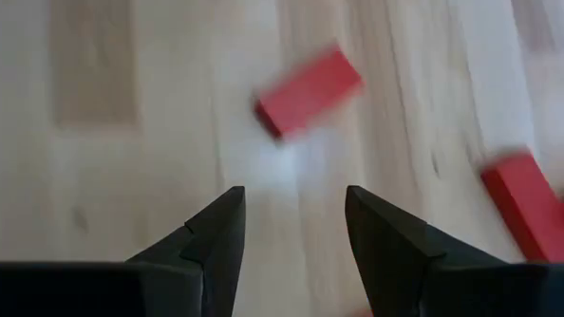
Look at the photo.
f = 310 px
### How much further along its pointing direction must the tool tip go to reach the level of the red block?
83 millimetres

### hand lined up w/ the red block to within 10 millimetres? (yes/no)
No

